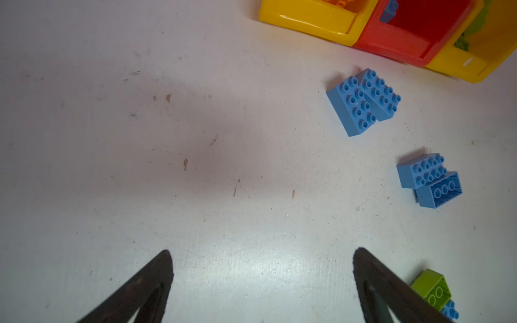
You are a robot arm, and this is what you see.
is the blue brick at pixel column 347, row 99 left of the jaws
No.
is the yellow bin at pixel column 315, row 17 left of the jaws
No.
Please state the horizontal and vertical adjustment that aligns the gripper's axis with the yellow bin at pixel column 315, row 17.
In gripper coordinates, pointing the fingers straight at the yellow bin at pixel column 315, row 17 calls for a shift of 5.9 cm to the right and 12.7 cm up.
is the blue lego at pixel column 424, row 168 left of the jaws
No.
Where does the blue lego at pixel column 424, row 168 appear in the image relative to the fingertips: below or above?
In the image, the blue lego at pixel column 424, row 168 is above the fingertips.
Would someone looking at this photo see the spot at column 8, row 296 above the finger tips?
No.
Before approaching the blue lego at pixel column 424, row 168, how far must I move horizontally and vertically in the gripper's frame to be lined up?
Aligning the claw with the blue lego at pixel column 424, row 168 in the end effector's frame takes 22.5 cm to the right and 3.5 cm down.
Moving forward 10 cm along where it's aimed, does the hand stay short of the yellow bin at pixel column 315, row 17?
Yes.
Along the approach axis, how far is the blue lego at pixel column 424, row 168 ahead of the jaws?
Along the gripper's pointing direction, the blue lego at pixel column 424, row 168 lies ahead of the fingertips by 15.2 cm.
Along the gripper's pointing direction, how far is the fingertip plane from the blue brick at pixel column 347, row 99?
The blue brick at pixel column 347, row 99 lies ahead of the gripper tips, along the gripper axis, by 16.2 cm.
